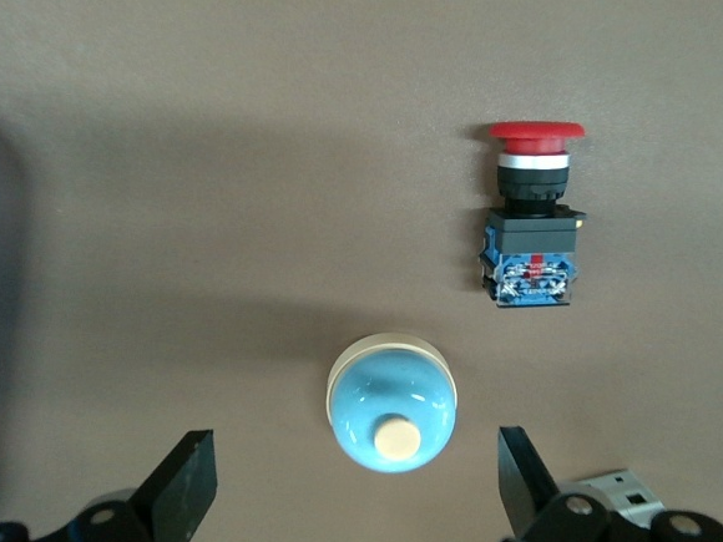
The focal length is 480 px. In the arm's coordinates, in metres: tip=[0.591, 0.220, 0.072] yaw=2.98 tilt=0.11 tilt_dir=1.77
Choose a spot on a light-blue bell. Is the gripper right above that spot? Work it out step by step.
Light-blue bell: pixel (392, 395)
Where the gripper would land: (357, 364)
Error right in the picture ~ 0.015 m
Error up in the picture ~ -0.010 m
Picture right, in the arm's axes = (cos(yaw), sin(yaw)) = (cos(2.98), sin(2.98)) = (-0.987, 0.161)
Picture up, in the arm's axes = (-sin(yaw), cos(yaw)) = (-0.161, -0.987)
Move = error right * picture right + error up * picture up = 0.015 * (-0.987, 0.161) + (-0.010) * (-0.161, -0.987) = (-0.013, 0.012) m
Goal = tip + move = (0.591, 0.220) + (-0.013, 0.012) = (0.578, 0.232) m
Distance to move = sqrt((-0.013)**2 + 0.012**2) = 0.018 m
Lined up (within 0.02 m)? 0.018 < 0.02, so yes
